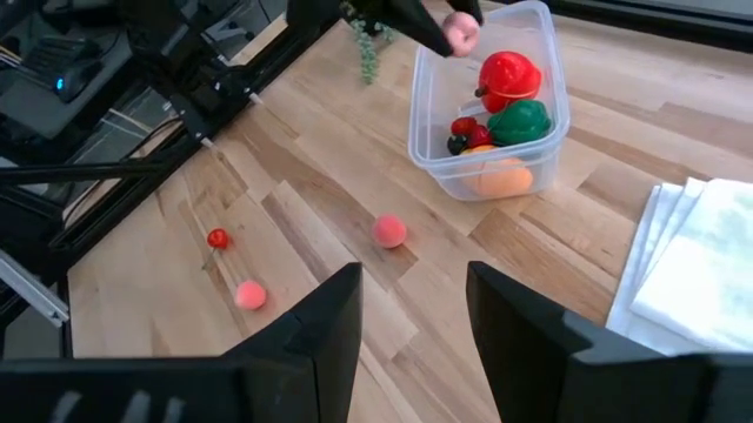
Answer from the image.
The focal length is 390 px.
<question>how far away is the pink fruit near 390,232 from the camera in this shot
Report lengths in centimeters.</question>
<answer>The pink fruit near 390,232 sits about 36.3 centimeters away.</answer>
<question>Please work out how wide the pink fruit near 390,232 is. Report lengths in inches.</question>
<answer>That'd be about 1.2 inches.</answer>
